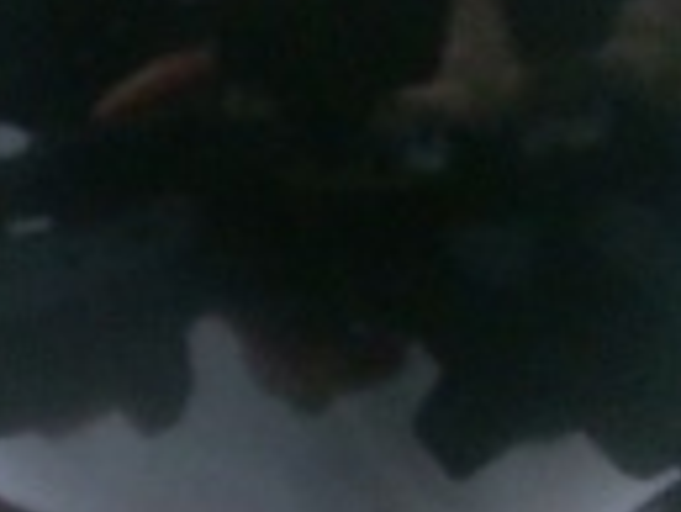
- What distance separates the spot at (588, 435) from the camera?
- 0.057 metres from the camera.
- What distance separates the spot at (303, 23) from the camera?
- Somewhere near 0.044 metres.
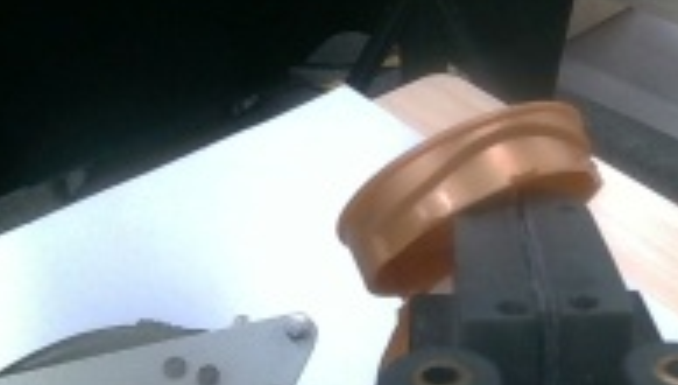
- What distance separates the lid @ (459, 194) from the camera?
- 0.122 metres from the camera.
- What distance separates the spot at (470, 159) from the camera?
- Somewhere near 0.126 metres.
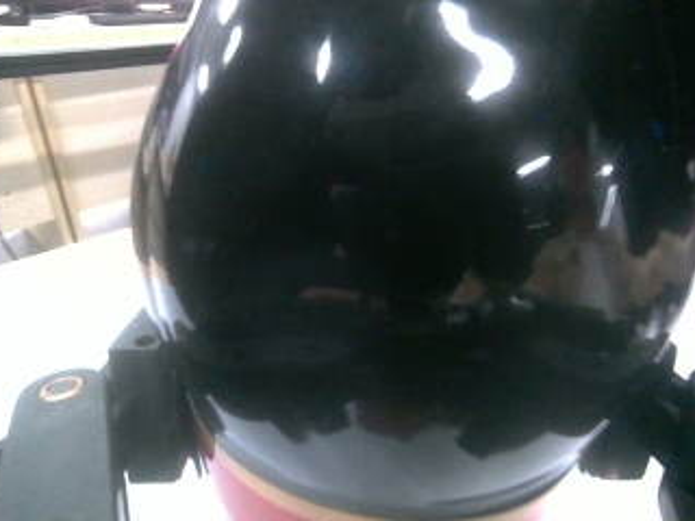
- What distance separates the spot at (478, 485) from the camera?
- 0.070 metres from the camera.
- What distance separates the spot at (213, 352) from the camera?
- Somewhere near 0.064 metres.
